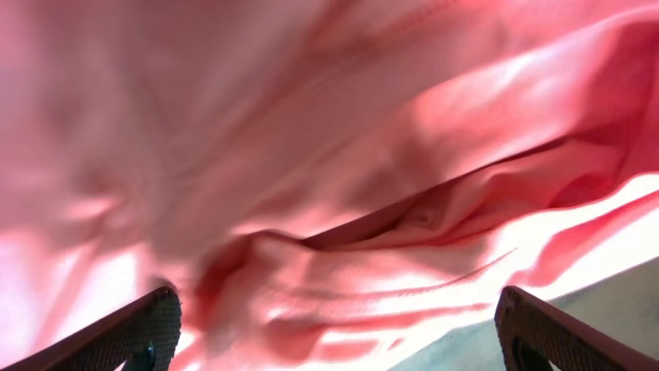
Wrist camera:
The depth of pixel column 550, row 357 is 7.3 centimeters.
The segment joining pixel column 6, row 153 and pixel column 15, row 205 has a length of 1.7 centimeters.
Between pixel column 585, row 356 and pixel column 9, row 70, the one lying at greater depth is pixel column 9, row 70.
Along the camera's viewing axis, pixel column 205, row 244 is 11.7 centimeters out.
Pixel column 15, row 205 has a depth from the camera of 10.6 centimeters.
Pixel column 6, row 153 appears at a camera distance of 10.1 centimeters.
